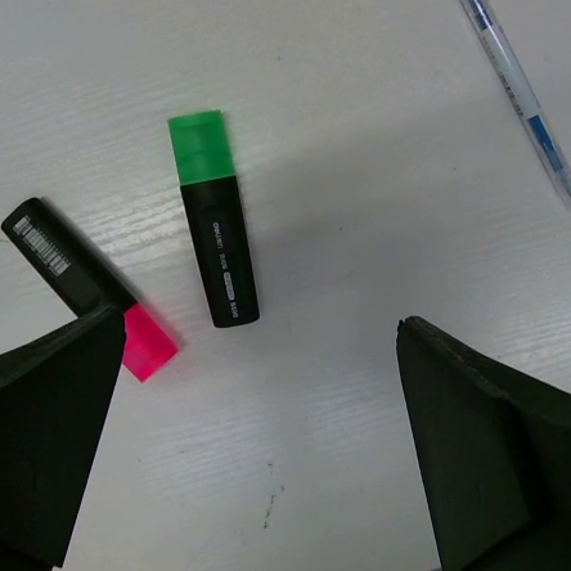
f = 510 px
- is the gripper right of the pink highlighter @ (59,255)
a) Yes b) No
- a
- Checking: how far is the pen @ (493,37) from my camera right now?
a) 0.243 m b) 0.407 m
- a
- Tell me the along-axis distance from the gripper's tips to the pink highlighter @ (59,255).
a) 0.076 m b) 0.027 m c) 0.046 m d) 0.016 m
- a
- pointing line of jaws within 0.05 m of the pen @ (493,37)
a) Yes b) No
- b
